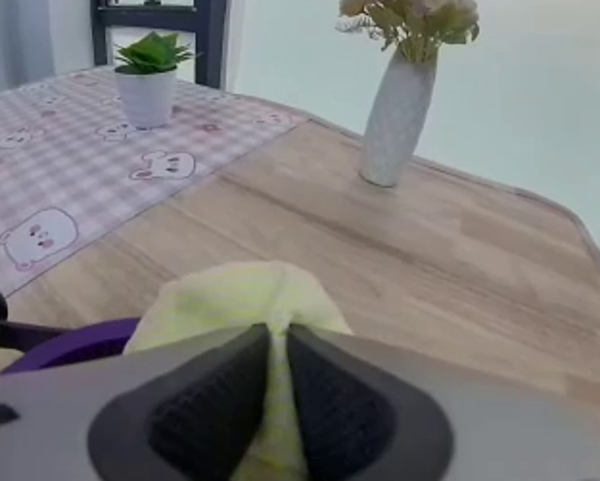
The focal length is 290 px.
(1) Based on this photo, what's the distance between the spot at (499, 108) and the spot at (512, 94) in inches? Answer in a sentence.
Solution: The spot at (499, 108) and the spot at (512, 94) sit about 2.2 inches from each other.
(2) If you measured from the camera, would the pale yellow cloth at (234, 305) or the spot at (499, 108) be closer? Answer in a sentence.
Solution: Between the pale yellow cloth at (234, 305) and the spot at (499, 108), the one closer to the camera is the pale yellow cloth at (234, 305).
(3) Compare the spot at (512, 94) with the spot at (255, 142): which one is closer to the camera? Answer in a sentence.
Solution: Comparing how far the spot at (512, 94) and the spot at (255, 142) are from the camera, the nearer is the spot at (255, 142).
